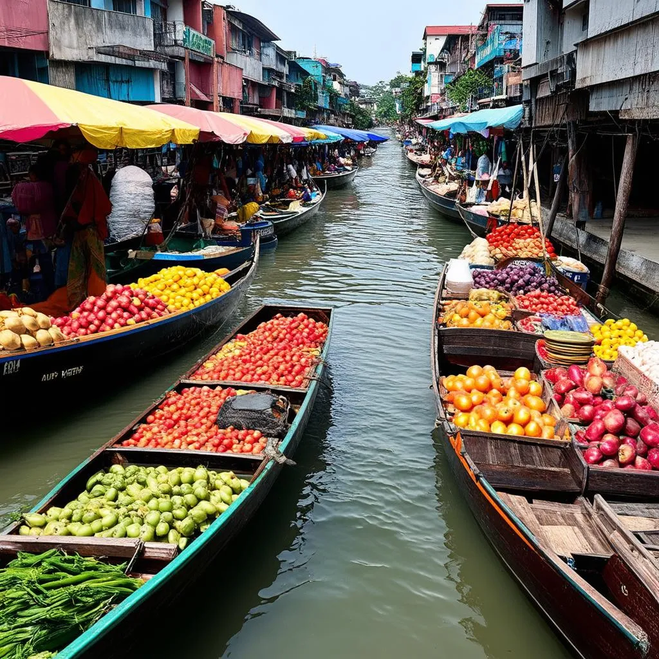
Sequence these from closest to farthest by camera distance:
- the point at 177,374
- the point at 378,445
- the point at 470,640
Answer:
the point at 470,640 < the point at 378,445 < the point at 177,374

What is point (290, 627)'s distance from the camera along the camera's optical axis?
4.30m

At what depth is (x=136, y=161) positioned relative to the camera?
24.1 metres

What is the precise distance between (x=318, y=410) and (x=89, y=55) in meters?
16.3

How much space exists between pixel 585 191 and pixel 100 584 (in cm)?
1393

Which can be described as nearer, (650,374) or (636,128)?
(650,374)

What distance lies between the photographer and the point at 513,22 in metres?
41.6

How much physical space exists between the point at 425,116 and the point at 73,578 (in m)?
64.1

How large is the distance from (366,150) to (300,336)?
6395 centimetres

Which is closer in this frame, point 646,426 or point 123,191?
point 646,426

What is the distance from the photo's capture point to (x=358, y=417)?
289 inches

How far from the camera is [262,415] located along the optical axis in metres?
5.38

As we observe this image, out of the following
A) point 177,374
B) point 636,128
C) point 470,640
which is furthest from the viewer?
point 636,128

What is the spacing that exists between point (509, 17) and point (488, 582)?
4605 centimetres

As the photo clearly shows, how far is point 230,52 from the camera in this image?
33.6 m

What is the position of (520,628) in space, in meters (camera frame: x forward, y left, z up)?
(4.29, -1.32, -2.06)

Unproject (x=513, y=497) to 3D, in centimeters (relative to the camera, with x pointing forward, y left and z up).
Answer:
(460, -136, -124)

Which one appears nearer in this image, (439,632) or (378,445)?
(439,632)

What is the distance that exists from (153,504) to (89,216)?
5.64 metres

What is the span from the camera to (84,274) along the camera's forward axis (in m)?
8.90

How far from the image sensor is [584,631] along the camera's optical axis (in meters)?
3.47

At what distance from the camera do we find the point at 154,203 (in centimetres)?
1232

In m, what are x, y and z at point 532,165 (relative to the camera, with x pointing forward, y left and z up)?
(13.88, -4.52, 3.66)
